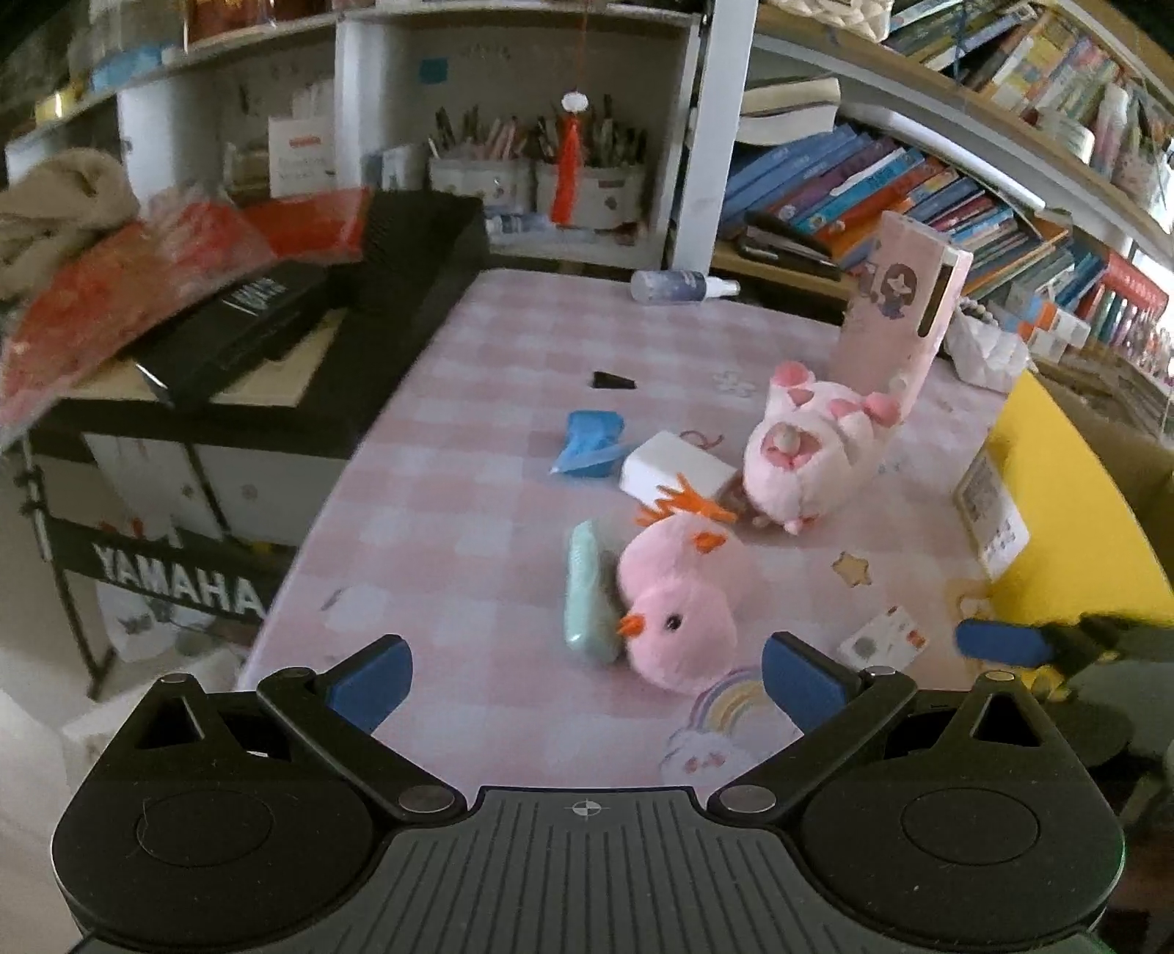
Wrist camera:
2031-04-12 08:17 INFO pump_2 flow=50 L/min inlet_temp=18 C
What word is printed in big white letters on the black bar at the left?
The black bar has the word YAMAHA on it in white letters.

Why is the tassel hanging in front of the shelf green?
The tassel hanging there is actually red, not green.

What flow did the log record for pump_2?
The log recorded a flow of 50 L/min for pump_2.

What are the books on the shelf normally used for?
Books are normally used for reading and learning.

I'd like to know the width of the mint-green case located at (587, 595). Give it in inches.
The mint-green case located at (587, 595): about 0.9 inches.

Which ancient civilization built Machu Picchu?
Machu Picchu was built by the Inca civilization in the 15th century.

